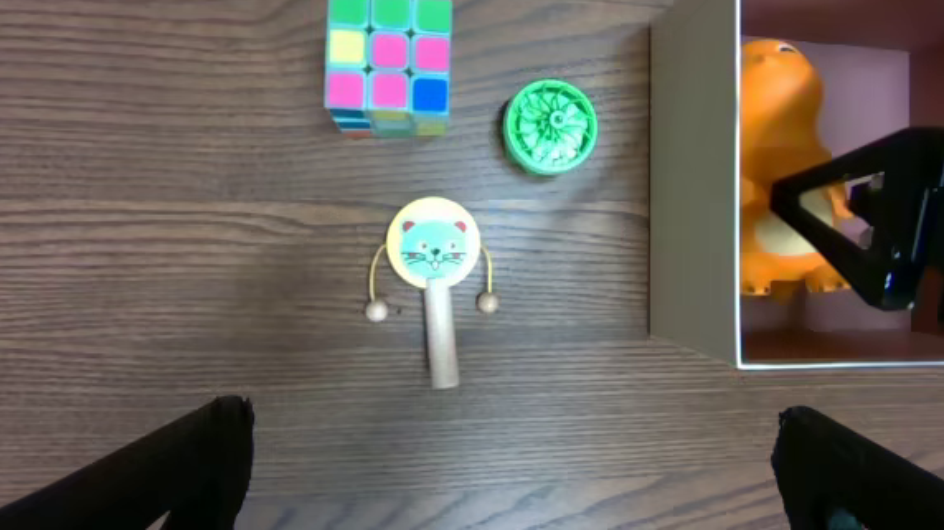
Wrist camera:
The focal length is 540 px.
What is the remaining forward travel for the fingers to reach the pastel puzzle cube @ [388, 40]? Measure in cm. 19.0 cm ahead.
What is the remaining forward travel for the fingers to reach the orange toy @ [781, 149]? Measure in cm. 19.8 cm ahead.
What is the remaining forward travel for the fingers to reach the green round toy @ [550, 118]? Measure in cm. 22.2 cm ahead.
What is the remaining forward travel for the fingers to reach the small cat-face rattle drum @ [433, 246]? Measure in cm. 18.9 cm ahead.
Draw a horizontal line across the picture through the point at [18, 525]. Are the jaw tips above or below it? In the picture, the jaw tips are above the point at [18, 525].
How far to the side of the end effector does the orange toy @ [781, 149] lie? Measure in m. Around 0.137 m to the right.
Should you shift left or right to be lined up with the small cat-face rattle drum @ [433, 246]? Left, that's it.
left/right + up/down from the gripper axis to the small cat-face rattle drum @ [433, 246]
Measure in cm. Shift 4.6 cm to the left and 6.3 cm down.
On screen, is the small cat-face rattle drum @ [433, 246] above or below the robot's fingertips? The small cat-face rattle drum @ [433, 246] appears above the robot's fingertips in the photo.
